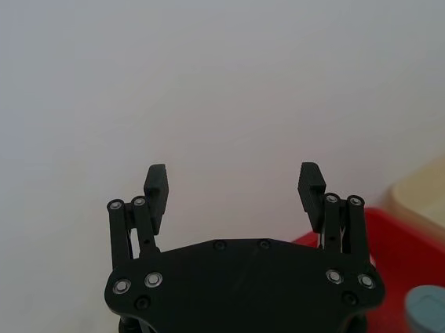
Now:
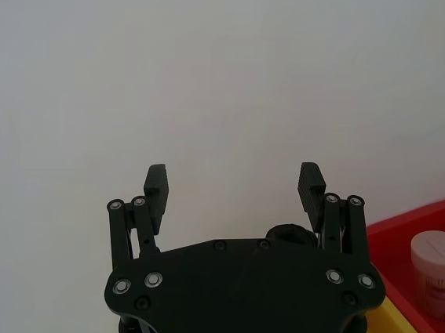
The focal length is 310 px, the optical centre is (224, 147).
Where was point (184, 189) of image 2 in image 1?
[86, 224]
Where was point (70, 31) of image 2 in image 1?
out of view
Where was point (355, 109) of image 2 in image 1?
[271, 131]
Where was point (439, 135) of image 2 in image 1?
[345, 154]
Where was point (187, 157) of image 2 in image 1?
[89, 188]
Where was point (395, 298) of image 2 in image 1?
hidden
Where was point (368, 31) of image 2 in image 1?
[282, 55]
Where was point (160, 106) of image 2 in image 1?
[54, 130]
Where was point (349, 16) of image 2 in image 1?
[264, 39]
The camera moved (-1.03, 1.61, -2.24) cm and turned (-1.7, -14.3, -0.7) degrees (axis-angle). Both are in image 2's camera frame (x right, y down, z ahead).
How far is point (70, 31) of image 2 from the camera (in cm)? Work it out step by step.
Same point in image 1: out of view, so can't triangulate
Depth ≈ 25.9 cm
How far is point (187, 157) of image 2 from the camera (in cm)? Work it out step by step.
Same point in image 1: (89, 188)
Lens distortion: small
Corrected for the turn = (89, 188) rotated by (1.7, 14.3, 0.7) degrees = (174, 175)
Parallax in y = 175 - 157 = 18 px
Pixels from centre = 175 - 147 = 28 px
Depth = (focal length * move down - pixels from centre * move ahead) / parallax = (310 * 1.61 - 28 * (-2.24)) / 18 = (499.1 - (-62.72)) / 18 = 561.82 / 18 = 31.2 cm
